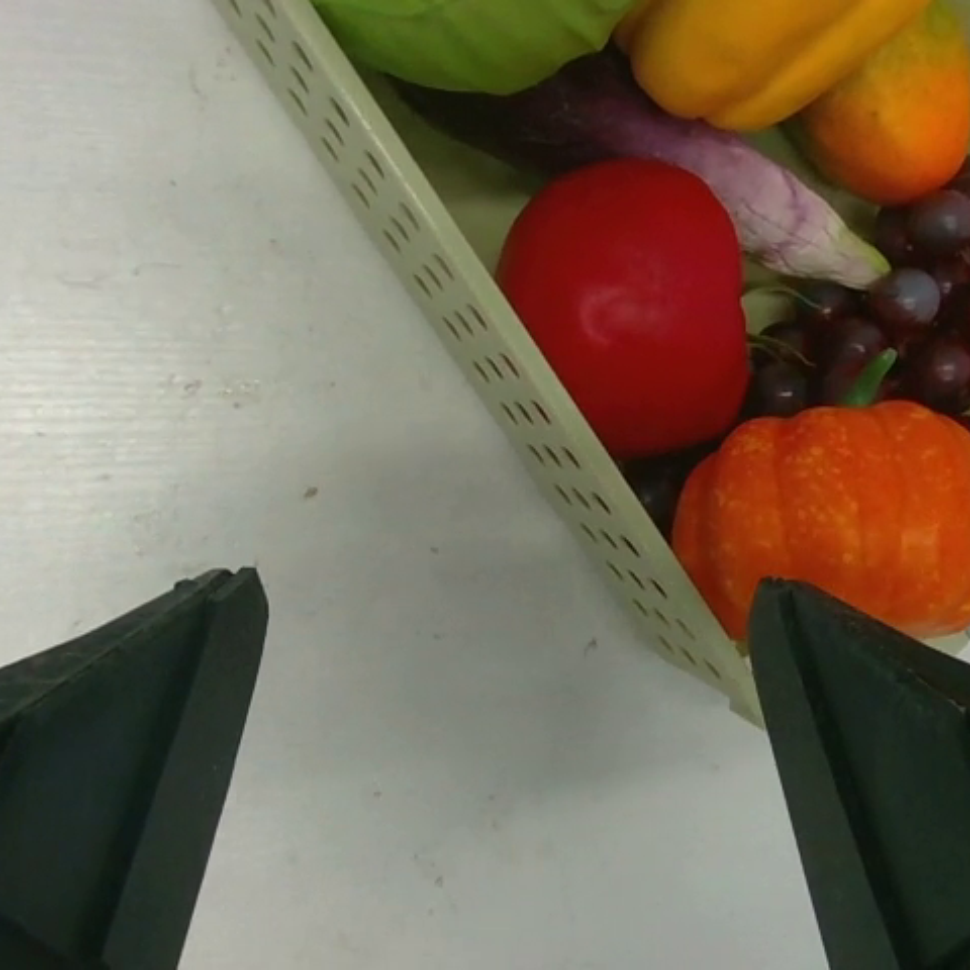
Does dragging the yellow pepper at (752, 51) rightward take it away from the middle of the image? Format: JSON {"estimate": "yes"}
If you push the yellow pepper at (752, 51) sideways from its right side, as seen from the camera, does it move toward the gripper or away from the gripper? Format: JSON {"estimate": "toward the gripper"}
